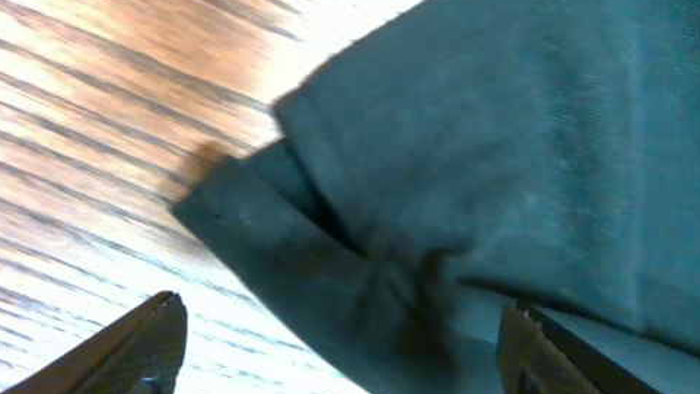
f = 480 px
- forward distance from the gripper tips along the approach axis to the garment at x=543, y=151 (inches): 2
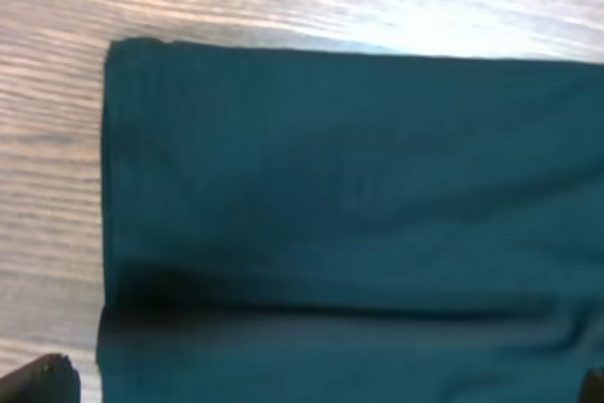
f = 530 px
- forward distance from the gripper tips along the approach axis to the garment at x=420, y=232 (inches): 9
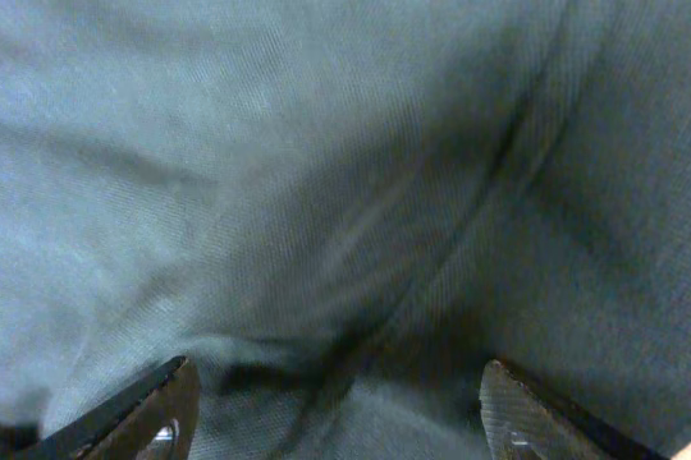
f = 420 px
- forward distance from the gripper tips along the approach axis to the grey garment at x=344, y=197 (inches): 1
